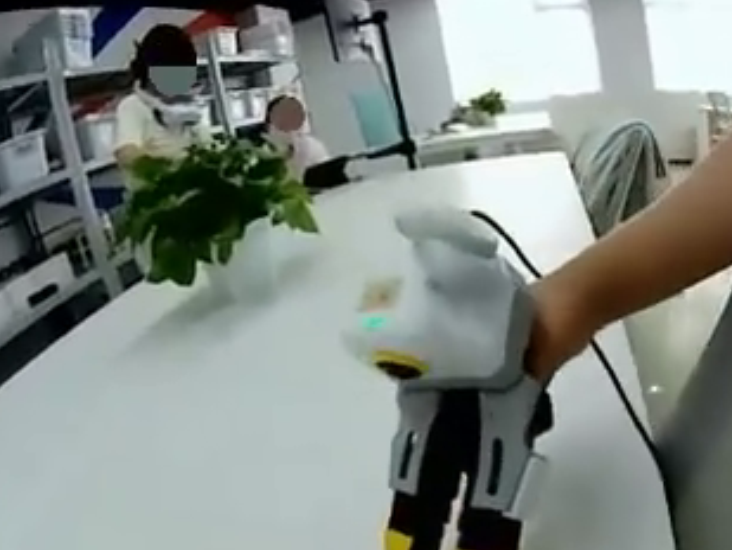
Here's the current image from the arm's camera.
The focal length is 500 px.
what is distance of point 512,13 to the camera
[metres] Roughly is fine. 4.78
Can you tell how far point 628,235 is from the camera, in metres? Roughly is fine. 0.28
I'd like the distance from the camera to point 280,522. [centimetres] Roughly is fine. 34
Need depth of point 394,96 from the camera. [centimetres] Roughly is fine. 219
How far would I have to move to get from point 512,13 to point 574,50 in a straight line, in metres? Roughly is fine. 0.78
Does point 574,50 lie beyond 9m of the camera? no
